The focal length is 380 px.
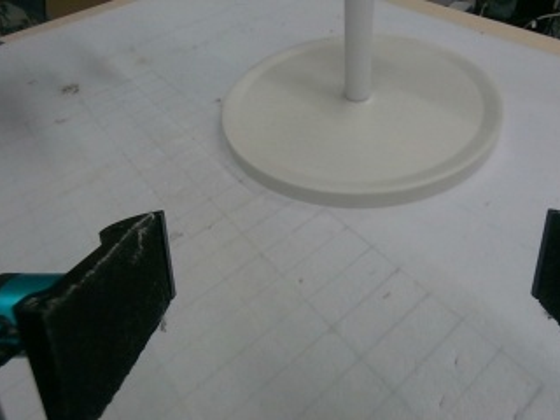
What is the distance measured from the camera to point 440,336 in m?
0.169

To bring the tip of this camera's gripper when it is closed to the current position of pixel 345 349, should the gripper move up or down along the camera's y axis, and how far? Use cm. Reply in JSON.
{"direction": "down", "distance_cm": 5.8}

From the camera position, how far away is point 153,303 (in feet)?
0.271

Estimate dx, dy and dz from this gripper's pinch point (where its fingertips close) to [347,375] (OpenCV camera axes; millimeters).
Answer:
(11, 66, 54)

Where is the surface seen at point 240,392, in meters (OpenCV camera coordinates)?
(-0.017, 0.080, 0.168)

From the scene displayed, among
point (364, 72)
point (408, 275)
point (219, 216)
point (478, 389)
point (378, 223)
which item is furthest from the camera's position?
point (364, 72)

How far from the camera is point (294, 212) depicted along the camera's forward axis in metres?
0.232

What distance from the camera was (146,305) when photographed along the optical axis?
0.080m

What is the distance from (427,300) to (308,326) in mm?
60

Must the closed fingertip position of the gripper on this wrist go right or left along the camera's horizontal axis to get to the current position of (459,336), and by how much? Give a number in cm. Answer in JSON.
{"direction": "right", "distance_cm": 6.4}

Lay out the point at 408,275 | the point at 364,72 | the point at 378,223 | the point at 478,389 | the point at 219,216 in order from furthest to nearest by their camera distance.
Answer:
1. the point at 364,72
2. the point at 219,216
3. the point at 378,223
4. the point at 408,275
5. the point at 478,389

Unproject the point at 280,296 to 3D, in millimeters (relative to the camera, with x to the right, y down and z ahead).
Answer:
(1, 44, 196)

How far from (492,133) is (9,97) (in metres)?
0.426

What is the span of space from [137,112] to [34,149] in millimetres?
83

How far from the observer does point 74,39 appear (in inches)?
18.23

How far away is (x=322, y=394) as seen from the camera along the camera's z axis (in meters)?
0.161

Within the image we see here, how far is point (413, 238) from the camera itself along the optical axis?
0.207 meters

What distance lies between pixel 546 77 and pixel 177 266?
31.6 centimetres

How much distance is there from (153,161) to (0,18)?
7.095 feet

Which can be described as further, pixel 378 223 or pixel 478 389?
pixel 378 223

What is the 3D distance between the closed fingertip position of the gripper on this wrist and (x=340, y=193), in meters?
0.114

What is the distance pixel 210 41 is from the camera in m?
0.414

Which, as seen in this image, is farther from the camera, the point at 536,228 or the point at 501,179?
the point at 501,179

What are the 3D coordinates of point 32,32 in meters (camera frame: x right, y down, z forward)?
(-0.313, -0.225, 0.507)

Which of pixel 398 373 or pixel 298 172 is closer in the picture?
pixel 398 373

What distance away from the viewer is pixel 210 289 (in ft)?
0.673

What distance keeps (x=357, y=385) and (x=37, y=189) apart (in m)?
0.253
